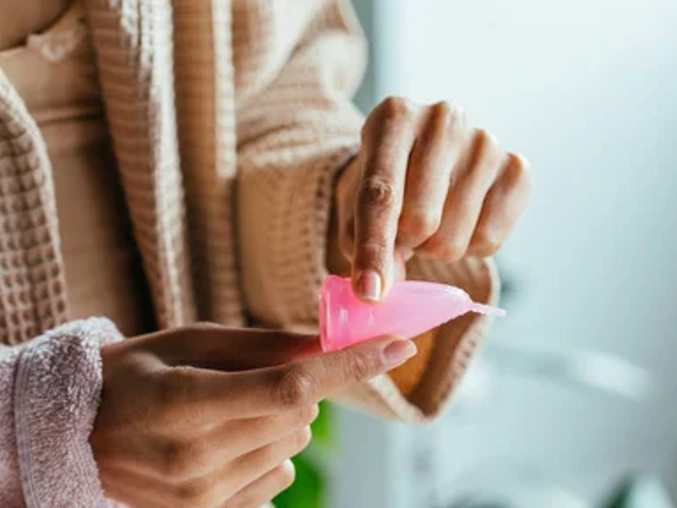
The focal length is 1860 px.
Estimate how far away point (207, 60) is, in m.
0.814
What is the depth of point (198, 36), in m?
0.811
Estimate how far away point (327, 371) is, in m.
0.643
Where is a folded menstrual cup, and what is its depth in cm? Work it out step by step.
Position in the image: (390, 311)
Edges: (321, 318), (501, 309)
Span in the image = √((501 - 321)² + (318 - 309)²) = 180 px
True span ≈ 6.6 cm
Distance from the camera = focal length · true span / span in the image = 1860 · 6.6 / 180 = 68.2 cm
